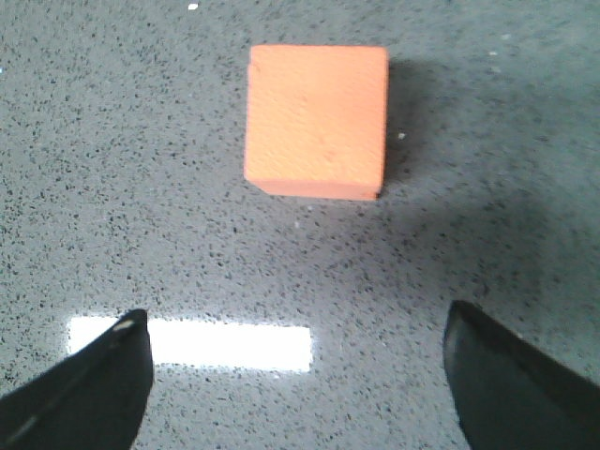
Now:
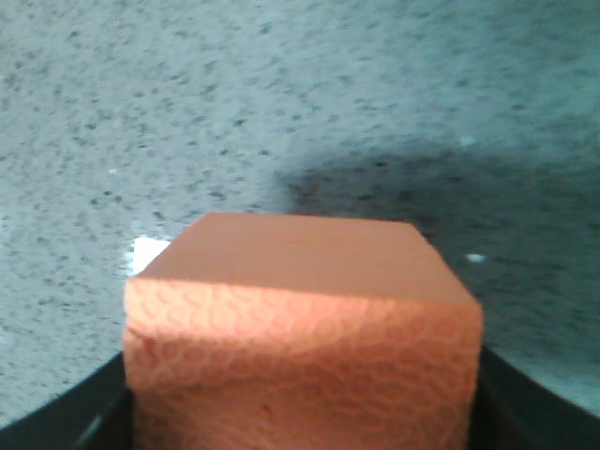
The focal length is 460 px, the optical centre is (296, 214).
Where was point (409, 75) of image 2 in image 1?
[66, 35]
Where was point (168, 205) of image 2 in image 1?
out of view
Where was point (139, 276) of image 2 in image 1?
moved
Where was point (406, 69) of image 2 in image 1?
[64, 32]
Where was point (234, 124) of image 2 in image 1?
out of view
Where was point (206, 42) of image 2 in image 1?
out of view
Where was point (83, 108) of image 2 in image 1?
out of view
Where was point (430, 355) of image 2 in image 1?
moved
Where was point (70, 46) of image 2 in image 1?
out of view
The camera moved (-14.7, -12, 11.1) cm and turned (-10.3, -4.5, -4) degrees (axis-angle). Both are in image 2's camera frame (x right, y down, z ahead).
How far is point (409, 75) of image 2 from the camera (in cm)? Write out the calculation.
In image 1: (66, 35)
Lens distortion: small
Corrected for the turn = (66, 35) rotated by (10.3, 4.5, 4) degrees = (107, -76)
Shift in x = 107 - 409 = -302 px
Pixels from centre = 107 - 296 = -189 px
Depth = (focal length * move right - pixels from centre * move ahead) / shift = (460 * (-14.7) - (-189) * 11.1) / (-302) = (-6762 - (-2097.9)) / (-302) = -4664.1 / (-302) = 15.4 cm
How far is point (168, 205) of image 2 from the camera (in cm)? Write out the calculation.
In image 1: out of view, so can't triangulate
Estimated depth: about 17.9 cm
